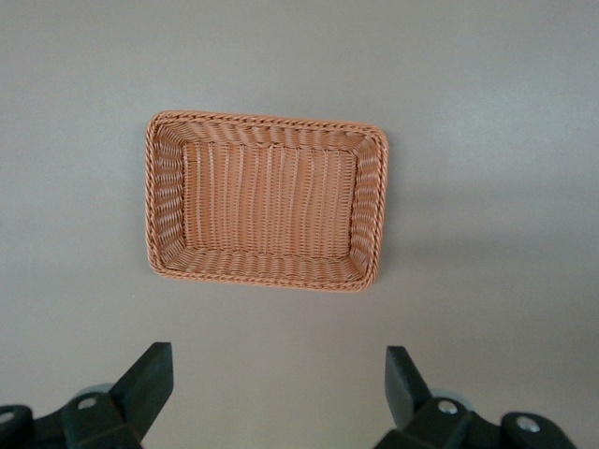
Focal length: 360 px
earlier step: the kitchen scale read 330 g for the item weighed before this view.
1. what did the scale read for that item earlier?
330 g
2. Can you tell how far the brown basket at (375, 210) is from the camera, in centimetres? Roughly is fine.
52
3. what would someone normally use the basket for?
holding or storing small items
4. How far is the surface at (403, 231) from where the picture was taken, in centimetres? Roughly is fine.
59
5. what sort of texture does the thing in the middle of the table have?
it has a woven, wicker-like texture with a braided rim.
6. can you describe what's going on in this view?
an empty, rectangular woven basket in an orange-brown colour sits on a plain grey surface. two black gripper fingers poke in from the bottom corners, and nothing is being held.
